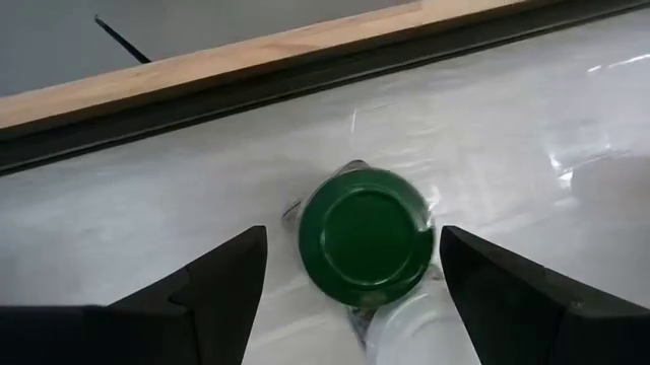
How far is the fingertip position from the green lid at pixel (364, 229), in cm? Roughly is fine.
1 cm.

